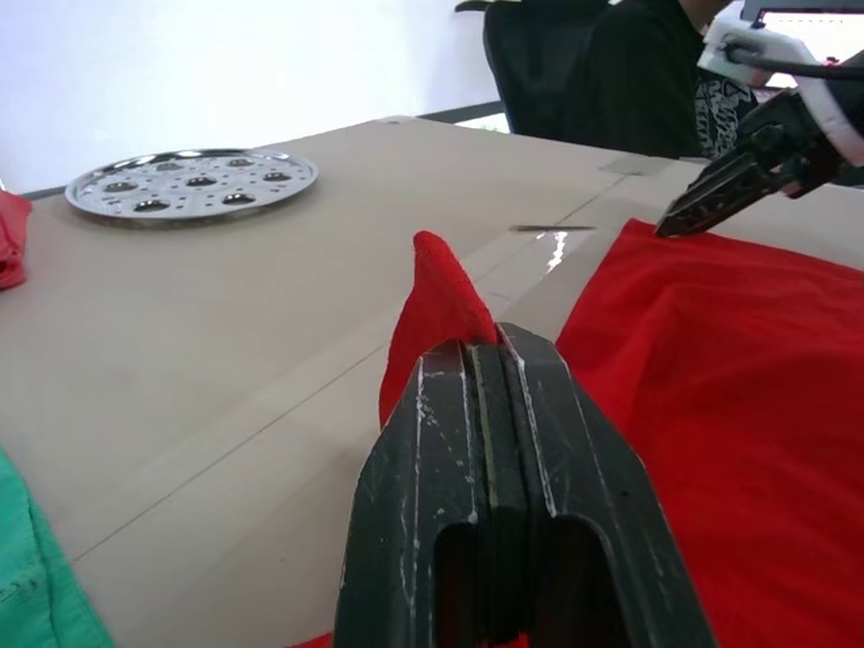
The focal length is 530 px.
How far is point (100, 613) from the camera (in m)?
0.15
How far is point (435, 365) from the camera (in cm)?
7.5
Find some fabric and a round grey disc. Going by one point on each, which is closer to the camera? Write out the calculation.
Fabric: at (46, 613), depth ≈ 14.4 cm
Round grey disc: at (211, 182), depth ≈ 50.4 cm
Depths: 14.4 < 50.4
Answer: fabric
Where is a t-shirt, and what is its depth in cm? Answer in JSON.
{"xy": [640, 97], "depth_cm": 93.3}
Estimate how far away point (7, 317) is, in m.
0.30
